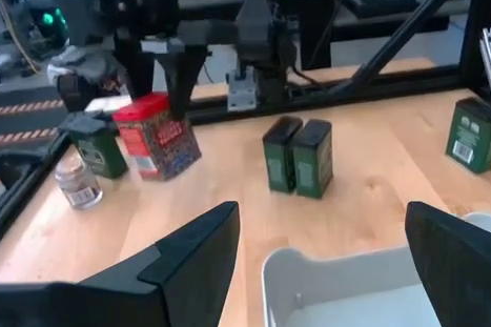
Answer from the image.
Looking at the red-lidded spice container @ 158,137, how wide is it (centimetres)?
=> 6.7 cm
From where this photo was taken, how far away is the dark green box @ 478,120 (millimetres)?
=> 403 mm
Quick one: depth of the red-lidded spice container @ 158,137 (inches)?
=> 13.4 in
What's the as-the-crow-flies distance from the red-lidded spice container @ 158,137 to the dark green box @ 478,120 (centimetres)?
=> 36.3 cm
